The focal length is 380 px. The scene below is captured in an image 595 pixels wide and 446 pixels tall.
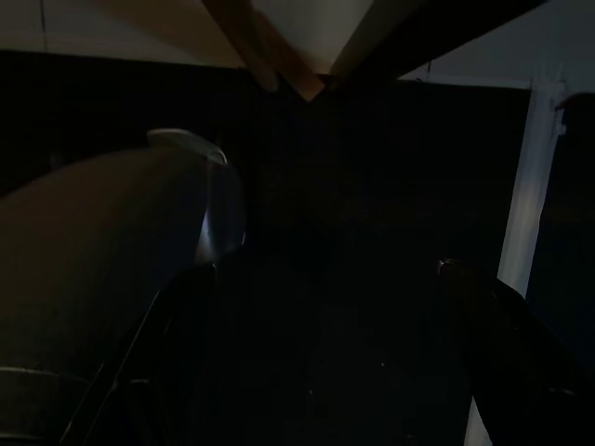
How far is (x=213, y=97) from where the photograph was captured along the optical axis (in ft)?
1.959

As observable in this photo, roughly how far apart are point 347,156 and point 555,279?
1.485 ft

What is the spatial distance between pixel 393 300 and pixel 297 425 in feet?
1.048

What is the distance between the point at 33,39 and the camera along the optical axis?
0.577 meters

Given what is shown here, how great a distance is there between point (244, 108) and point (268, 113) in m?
0.040

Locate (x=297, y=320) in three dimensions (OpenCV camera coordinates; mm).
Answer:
(3, 183, 688)

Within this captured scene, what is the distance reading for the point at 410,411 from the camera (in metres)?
0.740

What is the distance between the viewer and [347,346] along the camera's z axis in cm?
70.4

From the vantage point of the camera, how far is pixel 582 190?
2.130 feet

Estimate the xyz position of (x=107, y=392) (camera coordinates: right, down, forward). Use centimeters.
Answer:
(-3.3, 3.0, 6.6)

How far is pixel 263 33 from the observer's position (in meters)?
0.573

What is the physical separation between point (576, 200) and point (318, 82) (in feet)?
1.636

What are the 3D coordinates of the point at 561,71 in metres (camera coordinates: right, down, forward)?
(0.435, -0.245, 0.606)

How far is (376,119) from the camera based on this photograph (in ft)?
2.015

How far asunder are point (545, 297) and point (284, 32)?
663 millimetres

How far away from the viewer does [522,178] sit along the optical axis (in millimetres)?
642

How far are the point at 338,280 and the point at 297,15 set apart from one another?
1.453ft

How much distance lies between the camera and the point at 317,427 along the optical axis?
0.742 m
